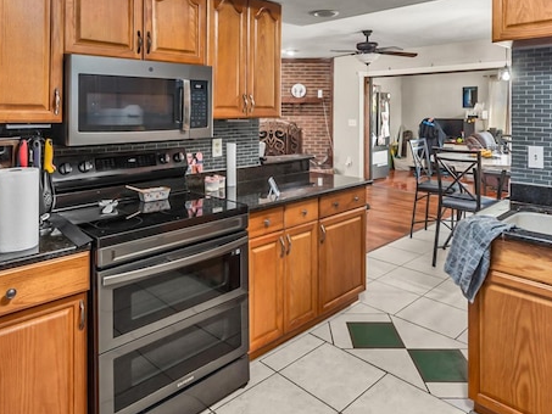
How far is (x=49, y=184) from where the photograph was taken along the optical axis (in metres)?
2.04

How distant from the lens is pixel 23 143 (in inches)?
73.6

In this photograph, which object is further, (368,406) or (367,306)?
(367,306)

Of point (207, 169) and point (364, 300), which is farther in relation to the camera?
point (364, 300)

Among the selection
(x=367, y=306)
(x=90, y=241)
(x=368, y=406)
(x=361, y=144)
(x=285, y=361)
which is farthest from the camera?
(x=361, y=144)

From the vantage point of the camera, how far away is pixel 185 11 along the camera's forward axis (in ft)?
8.06

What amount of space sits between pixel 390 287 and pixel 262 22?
227 cm

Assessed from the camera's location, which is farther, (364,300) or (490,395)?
(364,300)

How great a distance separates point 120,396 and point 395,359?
5.10 ft

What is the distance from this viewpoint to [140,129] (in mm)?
2246

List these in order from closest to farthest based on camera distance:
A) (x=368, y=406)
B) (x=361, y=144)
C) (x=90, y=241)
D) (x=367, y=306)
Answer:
(x=90, y=241) → (x=368, y=406) → (x=367, y=306) → (x=361, y=144)

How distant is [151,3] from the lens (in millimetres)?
2309

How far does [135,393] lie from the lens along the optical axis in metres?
1.89

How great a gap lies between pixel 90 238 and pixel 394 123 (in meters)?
11.1

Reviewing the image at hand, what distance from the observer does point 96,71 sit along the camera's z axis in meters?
2.05

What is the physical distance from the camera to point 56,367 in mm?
1697

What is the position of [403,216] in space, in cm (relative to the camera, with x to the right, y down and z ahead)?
(178, 13, 631)

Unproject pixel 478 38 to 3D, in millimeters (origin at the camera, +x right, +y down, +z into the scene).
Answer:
(2957, -2466, 6643)

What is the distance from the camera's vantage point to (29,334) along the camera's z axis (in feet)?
5.29

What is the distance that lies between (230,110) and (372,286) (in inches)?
76.1

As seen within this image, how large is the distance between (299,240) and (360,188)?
0.70 meters

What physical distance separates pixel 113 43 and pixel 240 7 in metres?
0.89

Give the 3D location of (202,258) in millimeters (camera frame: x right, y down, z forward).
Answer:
(-333, 236, 2068)
